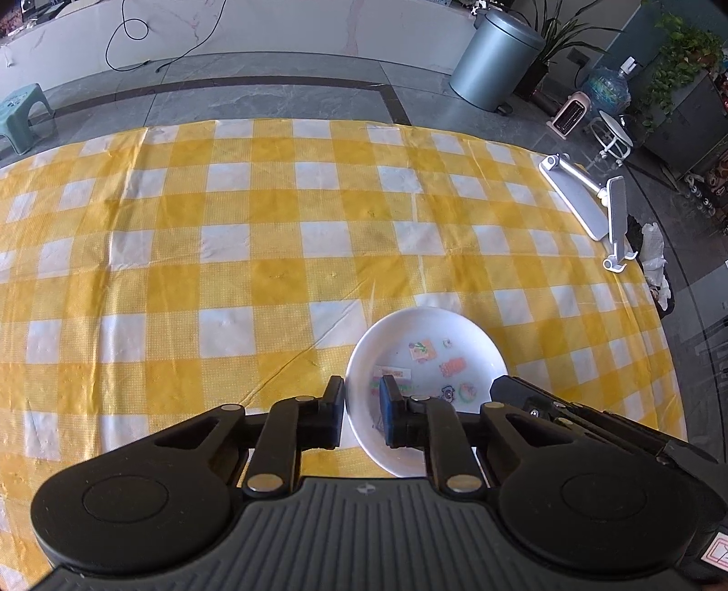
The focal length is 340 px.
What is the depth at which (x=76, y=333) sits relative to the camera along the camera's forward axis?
0.143 meters

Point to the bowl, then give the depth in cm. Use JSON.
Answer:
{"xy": [426, 364], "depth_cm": 18.4}

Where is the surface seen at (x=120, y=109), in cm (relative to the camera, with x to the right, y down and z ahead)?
(-74.0, -58.8, 69.9)

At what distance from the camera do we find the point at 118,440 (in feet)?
0.432

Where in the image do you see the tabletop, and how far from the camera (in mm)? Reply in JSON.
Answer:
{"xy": [273, 237], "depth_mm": 202}

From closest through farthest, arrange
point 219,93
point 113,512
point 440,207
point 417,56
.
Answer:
point 113,512
point 440,207
point 219,93
point 417,56

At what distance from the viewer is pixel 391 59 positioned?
3.559 feet

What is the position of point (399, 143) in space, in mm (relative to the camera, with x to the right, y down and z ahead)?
(29, -138, 270)

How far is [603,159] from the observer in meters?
1.395

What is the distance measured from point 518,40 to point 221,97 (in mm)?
1002

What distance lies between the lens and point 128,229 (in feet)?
0.577

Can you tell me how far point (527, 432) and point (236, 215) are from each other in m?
0.196

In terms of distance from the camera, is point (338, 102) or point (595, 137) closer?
point (338, 102)

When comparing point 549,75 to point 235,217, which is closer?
point 235,217

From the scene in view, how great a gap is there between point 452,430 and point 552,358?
0.184m

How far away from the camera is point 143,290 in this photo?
0.166m

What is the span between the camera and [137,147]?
200 mm

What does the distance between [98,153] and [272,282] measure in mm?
195

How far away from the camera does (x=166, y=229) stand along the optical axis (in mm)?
184
